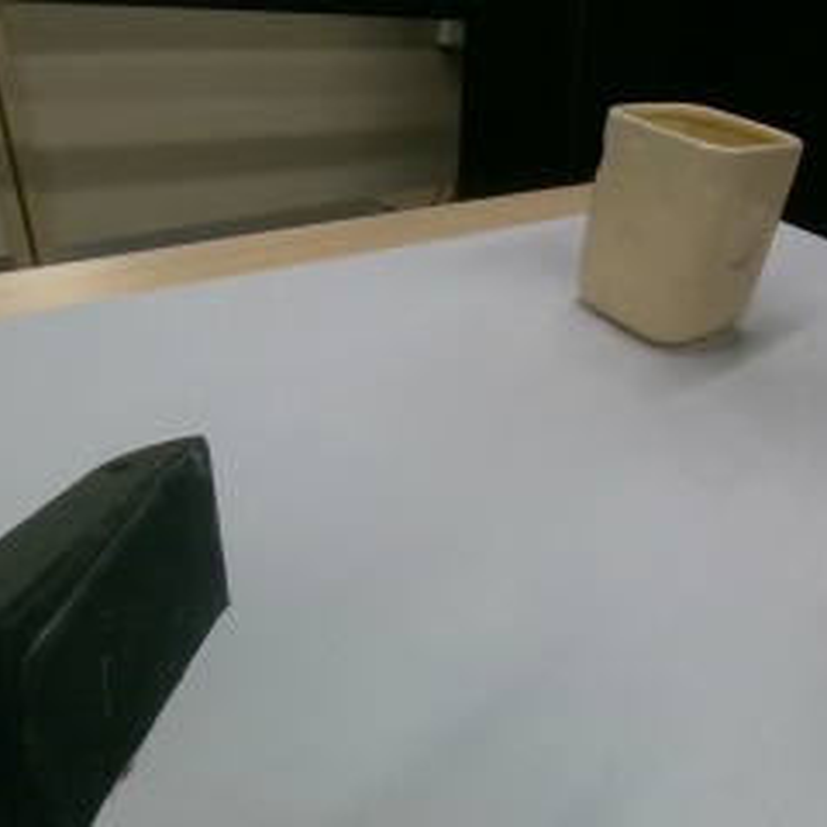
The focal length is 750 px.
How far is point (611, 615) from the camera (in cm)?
24.4
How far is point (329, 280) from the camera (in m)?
0.42
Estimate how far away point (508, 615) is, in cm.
23.8
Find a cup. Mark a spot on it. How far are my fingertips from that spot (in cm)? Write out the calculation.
Where the fingertips would meet: at (564, 463), depth ≈ 11.4 cm
Cup: at (694, 177), depth ≈ 35.1 cm
Forward = object depth - fingertip depth = 35.1 - 11.4 = 23.7 cm
Right of the fingertips ≈ 8.1 cm
Down from the fingertips ≈ -11.9 cm
Total distance = √(forward² + right² + down²) = √(23.7² + 8.1² + (-11.9)²) = 27.7 cm
